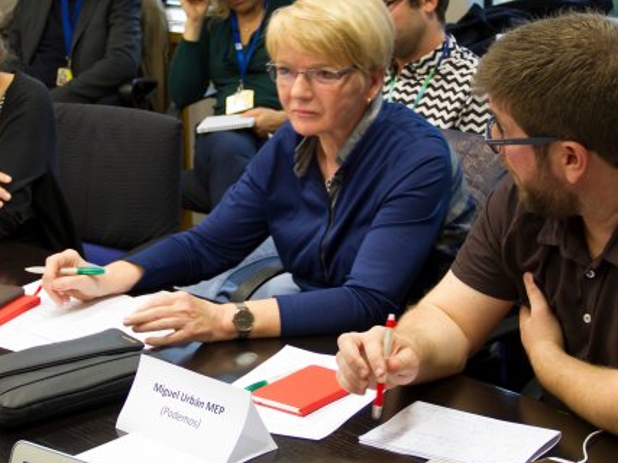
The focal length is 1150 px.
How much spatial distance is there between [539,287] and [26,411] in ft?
2.91

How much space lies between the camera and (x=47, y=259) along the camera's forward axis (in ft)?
7.85

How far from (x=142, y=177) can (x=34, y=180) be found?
37cm

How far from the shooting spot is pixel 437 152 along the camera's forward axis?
2377 mm

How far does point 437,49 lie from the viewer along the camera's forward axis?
3.31 metres

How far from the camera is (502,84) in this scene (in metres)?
1.83

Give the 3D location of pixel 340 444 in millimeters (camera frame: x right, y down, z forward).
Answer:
(45, 306, 1656)

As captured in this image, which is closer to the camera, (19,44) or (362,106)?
(362,106)

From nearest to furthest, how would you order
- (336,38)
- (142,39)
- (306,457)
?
(306,457)
(336,38)
(142,39)

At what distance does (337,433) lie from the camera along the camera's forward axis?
1.69 metres

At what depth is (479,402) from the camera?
181cm

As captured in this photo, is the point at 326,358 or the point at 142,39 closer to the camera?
the point at 326,358

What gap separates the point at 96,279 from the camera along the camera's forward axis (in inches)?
89.9

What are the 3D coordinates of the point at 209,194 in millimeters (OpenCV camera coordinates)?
(-366, -135, 4214)

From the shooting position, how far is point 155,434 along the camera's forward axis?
1.66 m

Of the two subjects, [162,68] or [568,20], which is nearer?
[568,20]

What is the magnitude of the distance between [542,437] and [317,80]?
99cm

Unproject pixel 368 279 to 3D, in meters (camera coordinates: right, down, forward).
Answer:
(0.11, 0.09, 2.25)

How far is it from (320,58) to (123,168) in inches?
40.9

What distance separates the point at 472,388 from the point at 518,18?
2.24 m

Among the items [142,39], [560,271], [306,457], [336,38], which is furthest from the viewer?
[142,39]

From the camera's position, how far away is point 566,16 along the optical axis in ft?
6.08

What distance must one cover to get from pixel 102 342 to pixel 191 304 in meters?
0.20
